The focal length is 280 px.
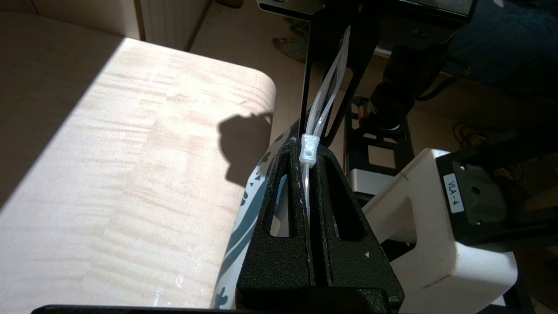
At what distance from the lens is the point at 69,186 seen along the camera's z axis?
25.4cm

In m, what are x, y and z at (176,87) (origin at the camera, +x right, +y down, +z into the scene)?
(-0.126, -0.091, 0.349)

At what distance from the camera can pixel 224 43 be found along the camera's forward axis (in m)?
1.600

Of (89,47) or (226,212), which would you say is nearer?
(226,212)

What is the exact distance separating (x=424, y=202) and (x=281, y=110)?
119.6 centimetres

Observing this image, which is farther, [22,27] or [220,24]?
[220,24]

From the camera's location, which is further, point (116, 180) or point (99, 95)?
point (99, 95)

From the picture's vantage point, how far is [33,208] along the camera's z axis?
0.777 ft

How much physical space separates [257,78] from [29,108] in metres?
0.255

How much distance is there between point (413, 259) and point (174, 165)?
0.876 ft

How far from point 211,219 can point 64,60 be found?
0.264 metres

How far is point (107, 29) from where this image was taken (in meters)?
0.370

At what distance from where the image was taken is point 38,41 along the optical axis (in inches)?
13.29

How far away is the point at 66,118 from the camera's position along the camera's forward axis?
0.291 meters

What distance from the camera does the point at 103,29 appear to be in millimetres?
370

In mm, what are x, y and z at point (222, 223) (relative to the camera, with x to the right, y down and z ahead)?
(-54, 59, 269)

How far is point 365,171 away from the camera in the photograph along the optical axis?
559 millimetres

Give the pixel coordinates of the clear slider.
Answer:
[309, 150]
